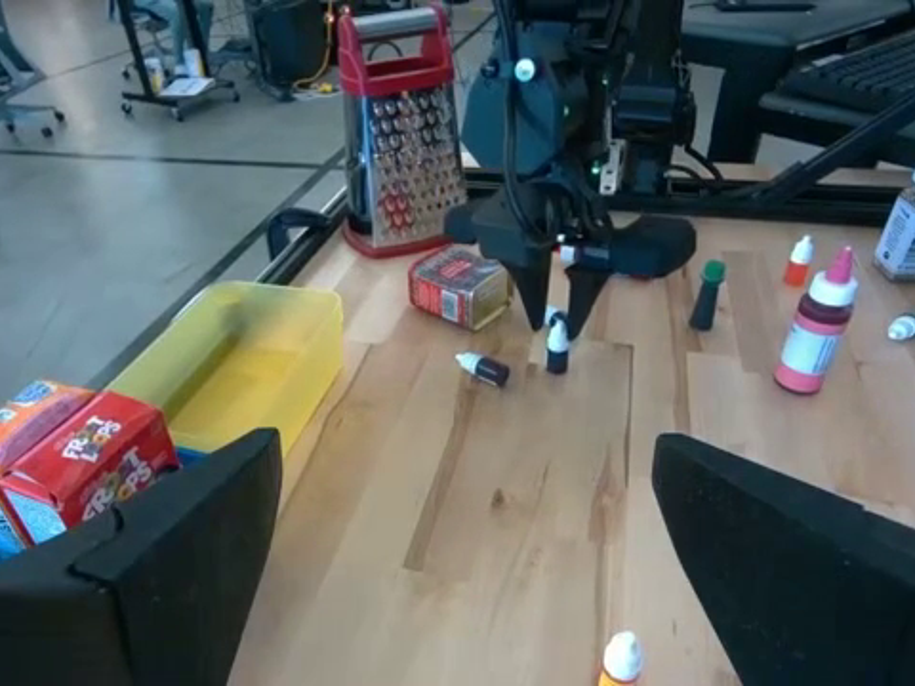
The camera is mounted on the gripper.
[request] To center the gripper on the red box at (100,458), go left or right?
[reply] left
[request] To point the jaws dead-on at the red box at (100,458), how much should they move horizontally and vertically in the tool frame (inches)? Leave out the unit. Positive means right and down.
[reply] [-6.6, 3.9]
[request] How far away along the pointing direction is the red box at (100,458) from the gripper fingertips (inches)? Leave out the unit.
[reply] 6.8
